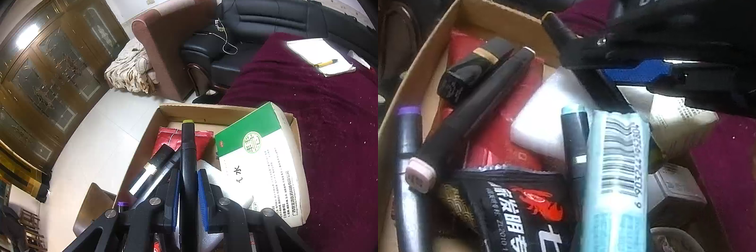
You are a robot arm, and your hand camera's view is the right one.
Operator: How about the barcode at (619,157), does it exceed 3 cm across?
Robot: No
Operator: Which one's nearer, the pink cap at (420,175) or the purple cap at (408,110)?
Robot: Should be the pink cap.
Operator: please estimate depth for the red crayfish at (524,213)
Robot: It's about 11.7 cm away.
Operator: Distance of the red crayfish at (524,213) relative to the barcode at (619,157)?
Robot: 4.4 cm
